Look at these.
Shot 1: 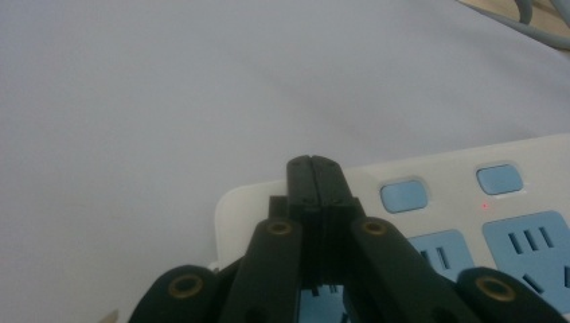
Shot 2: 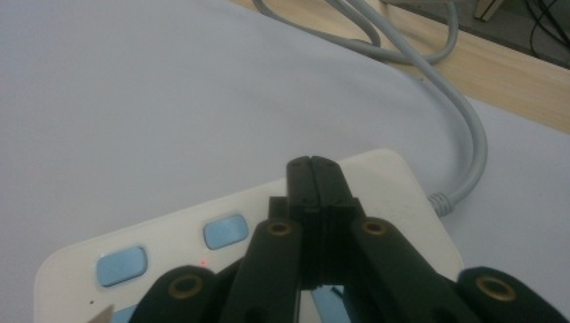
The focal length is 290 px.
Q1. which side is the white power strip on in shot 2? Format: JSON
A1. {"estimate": "left"}

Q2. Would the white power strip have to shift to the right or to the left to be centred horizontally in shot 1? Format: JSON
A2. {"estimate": "left"}

